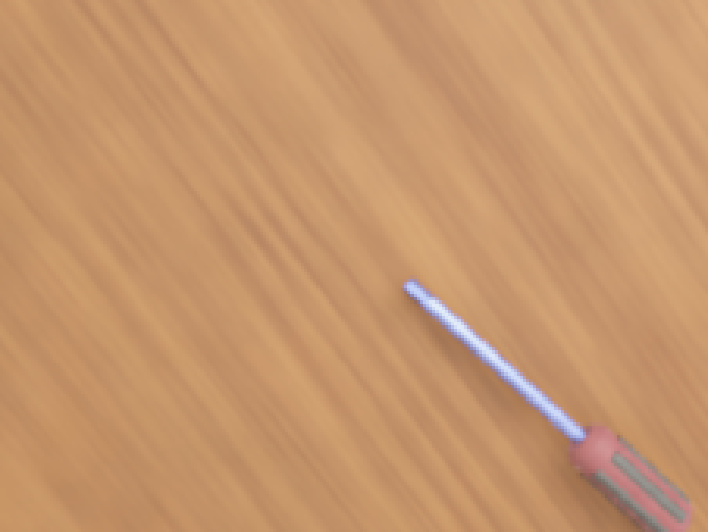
> Depth of the point at (690, 276) from the viewer?
a) 11.4 cm
b) 53.3 cm
c) 19.0 cm
d) 31.8 cm
d) 31.8 cm
> Depth of the point at (286, 314) from the viewer?
a) 57.8 cm
b) 32.1 cm
c) 17.8 cm
b) 32.1 cm
> Depth of the screwdriver at pixel (587, 442) from the viewer?
a) 47.3 cm
b) 12.8 cm
c) 19.8 cm
d) 30.6 cm
d) 30.6 cm
> Depth of the point at (618, 248) from the viewer?
a) 20.8 cm
b) 48.5 cm
c) 31.8 cm
c) 31.8 cm
> Depth of the point at (399, 198) from the viewer?
a) 76.7 cm
b) 31.8 cm
c) 49.4 cm
b) 31.8 cm
> Depth of the point at (480, 445) from the viewer?
a) 17.3 cm
b) 60.0 cm
c) 111.8 cm
d) 32.3 cm
d) 32.3 cm
> How far is the point at (393, 477) from where the picture was taken?
a) 17.6 cm
b) 59.5 cm
c) 32.4 cm
d) 109.6 cm
c) 32.4 cm
> Any idea how far the point at (286, 314) is from the screwdriver at pixel (587, 442)?
a) 11.4 cm
b) 23.5 cm
c) 5.6 cm
a) 11.4 cm
